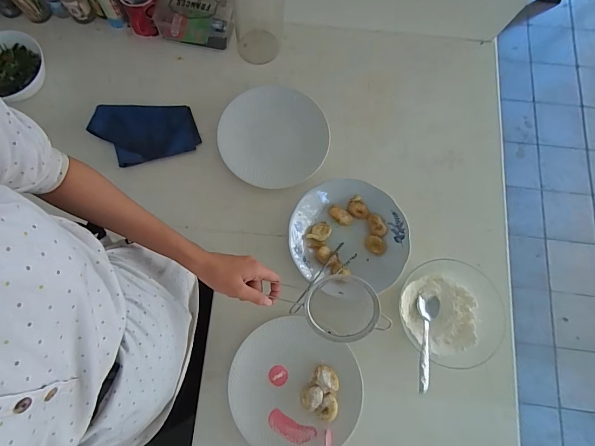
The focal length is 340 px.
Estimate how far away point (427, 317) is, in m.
0.510
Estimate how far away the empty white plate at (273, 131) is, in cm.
61.2
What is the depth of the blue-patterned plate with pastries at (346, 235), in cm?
57.0
